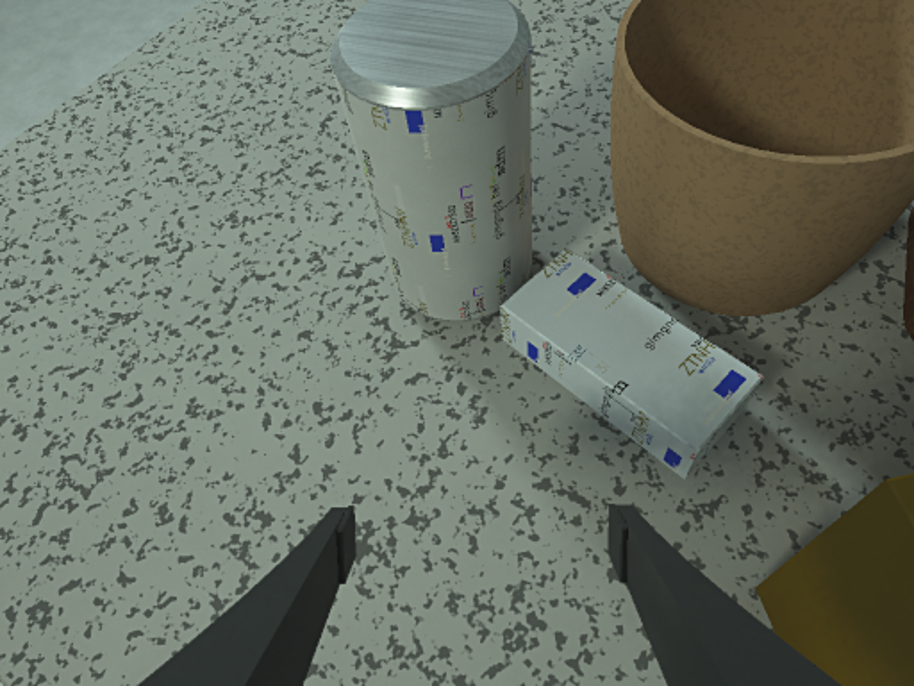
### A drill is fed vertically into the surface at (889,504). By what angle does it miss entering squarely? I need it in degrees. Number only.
89

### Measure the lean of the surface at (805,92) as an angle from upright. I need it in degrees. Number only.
8

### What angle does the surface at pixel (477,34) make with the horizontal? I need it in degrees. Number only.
0

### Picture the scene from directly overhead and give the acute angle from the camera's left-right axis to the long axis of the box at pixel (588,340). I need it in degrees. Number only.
45

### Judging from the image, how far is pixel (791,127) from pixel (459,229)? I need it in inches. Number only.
7.2

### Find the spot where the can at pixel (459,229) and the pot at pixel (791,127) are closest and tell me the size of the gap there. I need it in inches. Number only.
1.3

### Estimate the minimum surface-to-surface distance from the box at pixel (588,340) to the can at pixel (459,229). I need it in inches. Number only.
0.4

